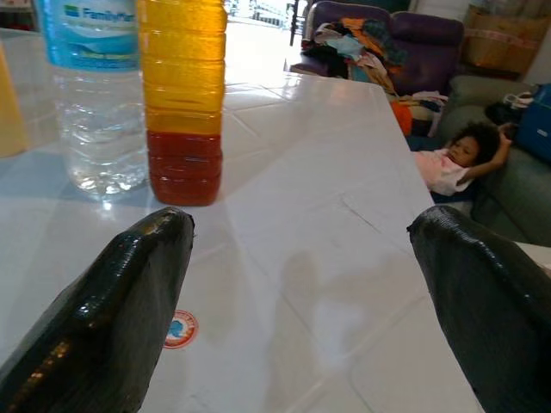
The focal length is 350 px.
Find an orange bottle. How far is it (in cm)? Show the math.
Pixel: (182, 95)
Endpoints: (145, 103), (221, 103)
Span in the image = 221 − 145 = 76 px
Physical span ≈ 5.1 cm
Depth = focal length × physical span ÷ span in the image = 350 × 5.1 ÷ 76 = 23.5 cm
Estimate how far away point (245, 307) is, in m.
0.202
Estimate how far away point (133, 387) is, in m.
0.067
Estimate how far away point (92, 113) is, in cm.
24.2
